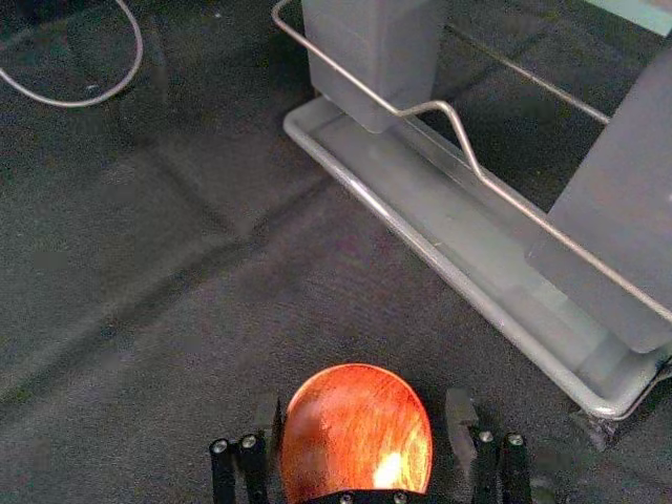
The photo places point (39, 301) at a depth of 227mm.
The distance separating point (572, 359) and point (443, 473) is roughly 77mm.
The vector from point (433, 172) to point (215, 123) has a length of 155mm.
The direct distance between point (76, 40) and point (39, 301) works out to 242mm.
The depth at point (433, 172) is 251mm.
Measured from the camera, point (76, 40) is 343mm away.
In the depth comparison of point (215, 123) and point (443, 473), the closer one is point (443, 473).
